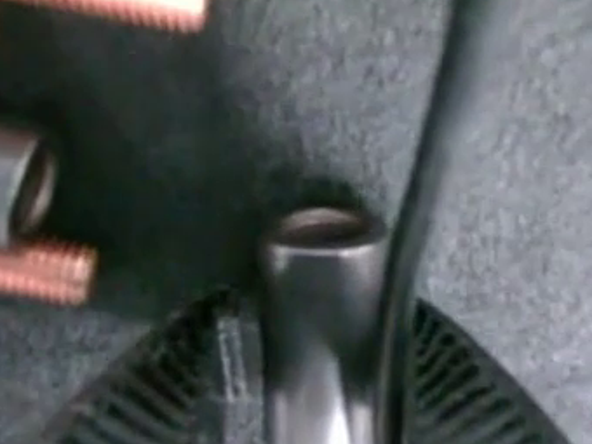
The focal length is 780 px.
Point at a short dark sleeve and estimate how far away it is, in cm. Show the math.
Location: (322, 350)
Edge pixels: (264, 335), (374, 343)
Apparent size = sqrt((374 - 264)^2 + (343 - 335)^2) = 110 px
Physical size ≈ 1.5 cm
Distance from the camera = focal length * physical size / apparent size = 780 * 1.5 / 110 = 10.6 cm
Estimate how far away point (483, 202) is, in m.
0.112
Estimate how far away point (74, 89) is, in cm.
10.8
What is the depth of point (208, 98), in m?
0.108
